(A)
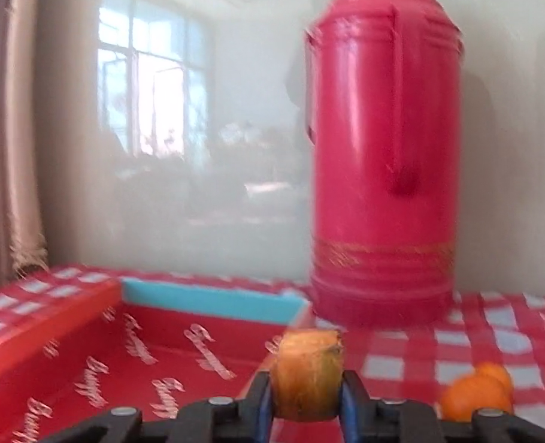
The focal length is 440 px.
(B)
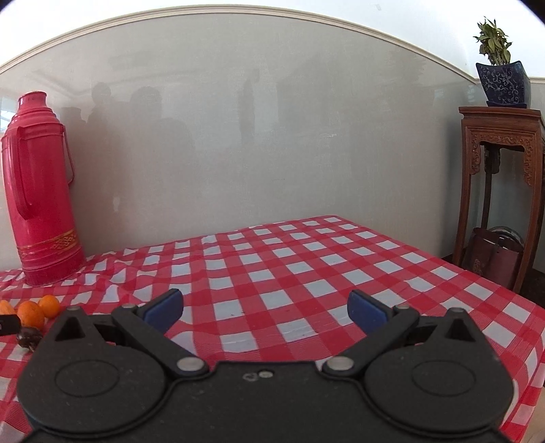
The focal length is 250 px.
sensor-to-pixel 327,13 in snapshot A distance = 39 centimetres
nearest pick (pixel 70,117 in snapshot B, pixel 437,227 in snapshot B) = pixel 70,117 in snapshot B
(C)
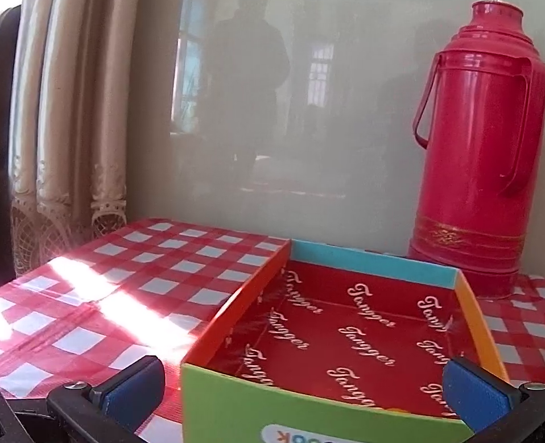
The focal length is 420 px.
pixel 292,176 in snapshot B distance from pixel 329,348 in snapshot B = 45 centimetres
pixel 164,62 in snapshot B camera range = 43 centimetres
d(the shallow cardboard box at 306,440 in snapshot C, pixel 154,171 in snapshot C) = 61 centimetres
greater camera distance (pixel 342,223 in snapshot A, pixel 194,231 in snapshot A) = pixel 194,231 in snapshot A
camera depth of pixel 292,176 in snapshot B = 59 centimetres
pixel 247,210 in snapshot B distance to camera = 57 centimetres
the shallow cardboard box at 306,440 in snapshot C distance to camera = 18 centimetres
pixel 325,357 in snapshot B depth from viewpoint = 19 centimetres
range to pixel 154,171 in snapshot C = 72 centimetres
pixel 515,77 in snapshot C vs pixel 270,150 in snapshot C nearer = pixel 515,77 in snapshot C
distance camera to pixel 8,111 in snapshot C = 66 centimetres
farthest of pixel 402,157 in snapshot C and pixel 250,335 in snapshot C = pixel 402,157 in snapshot C
